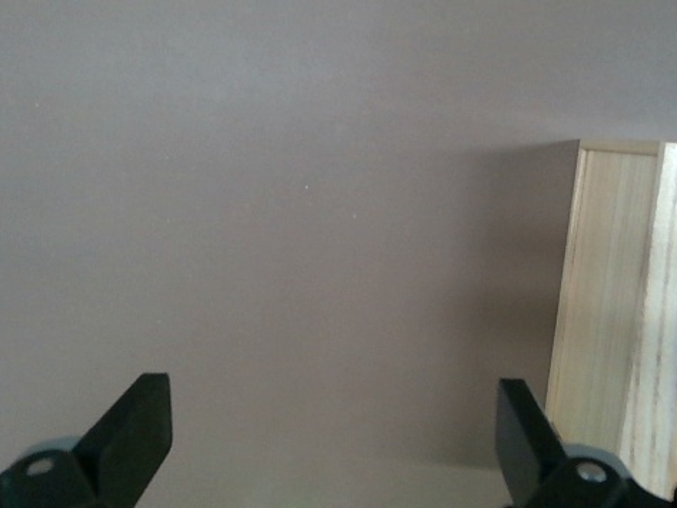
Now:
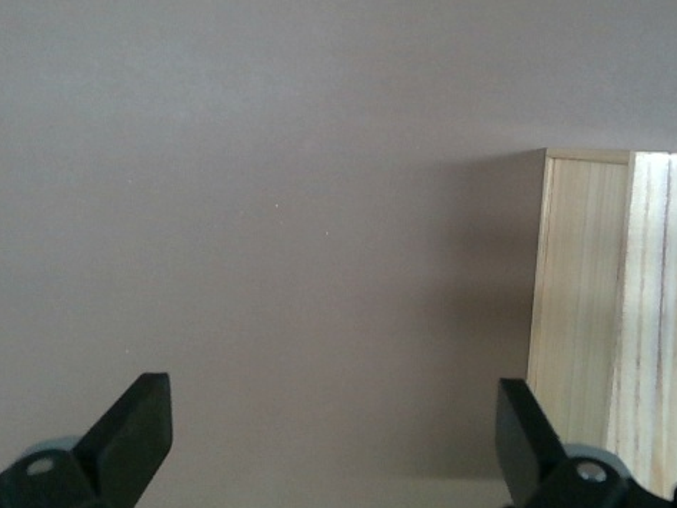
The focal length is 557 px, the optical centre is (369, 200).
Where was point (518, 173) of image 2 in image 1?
[551, 164]
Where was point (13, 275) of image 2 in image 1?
[57, 243]
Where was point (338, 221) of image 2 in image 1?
[366, 204]
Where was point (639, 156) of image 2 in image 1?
[668, 147]
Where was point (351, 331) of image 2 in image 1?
[374, 314]
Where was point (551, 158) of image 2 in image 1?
[584, 149]
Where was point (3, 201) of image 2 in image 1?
[50, 172]
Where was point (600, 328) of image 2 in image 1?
[622, 322]
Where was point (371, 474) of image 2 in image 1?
[388, 456]
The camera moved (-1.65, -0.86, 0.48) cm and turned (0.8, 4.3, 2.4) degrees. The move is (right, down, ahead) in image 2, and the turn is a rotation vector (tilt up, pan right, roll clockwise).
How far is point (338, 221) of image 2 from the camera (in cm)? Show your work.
In image 1: (366, 204)
Lens distortion: small
With the camera's turn undone = (366, 204) rotated by (-0.8, -4.3, -2.4) degrees = (324, 213)
Shift in x = 324 - 338 = -14 px
Pixels from centre = 324 - 369 = -45 px
Depth = (focal length * move right - pixels from centre * move ahead) / shift = (557 * (-1.65) - (-45) * 0.48) / (-14) = (-919.05 - (-21.6)) / (-14) = -897.45 / (-14) = 64.1 cm
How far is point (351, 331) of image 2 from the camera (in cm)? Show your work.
In image 1: (374, 314)
Lens distortion: small
With the camera's turn undone = (374, 314) rotated by (-0.8, -4.3, -2.4) degrees = (337, 323)
Shift in x = 337 - 351 = -14 px
Pixels from centre = 337 - 369 = -32 px
Depth = (focal length * move right - pixels from centre * move ahead) / shift = (557 * (-1.65) - (-32) * 0.48) / (-14) = (-919.05 - (-15.36)) / (-14) = -903.69 / (-14) = 64.5 cm
